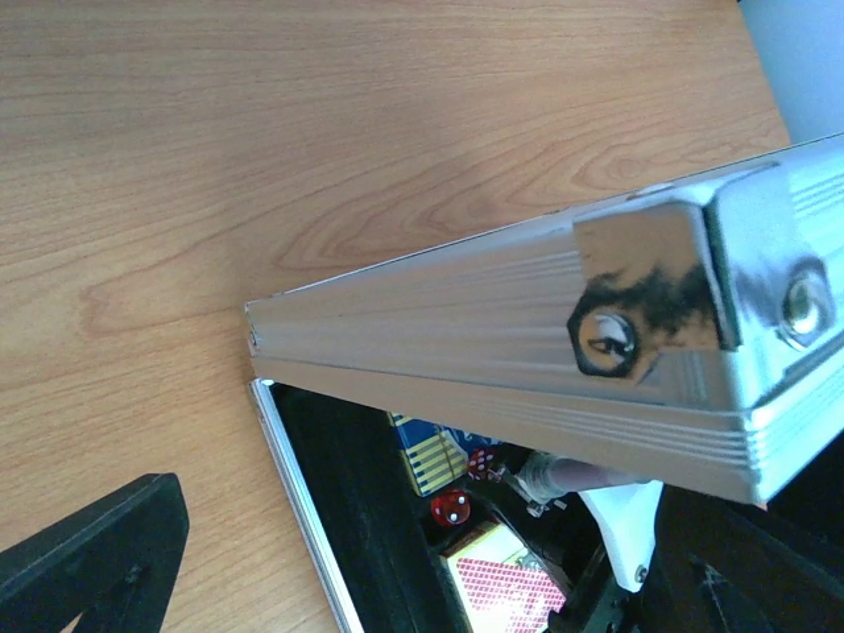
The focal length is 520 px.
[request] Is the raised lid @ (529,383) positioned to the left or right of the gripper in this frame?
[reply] right
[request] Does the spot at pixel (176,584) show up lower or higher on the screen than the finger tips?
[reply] lower
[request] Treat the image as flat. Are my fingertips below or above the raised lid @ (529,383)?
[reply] below
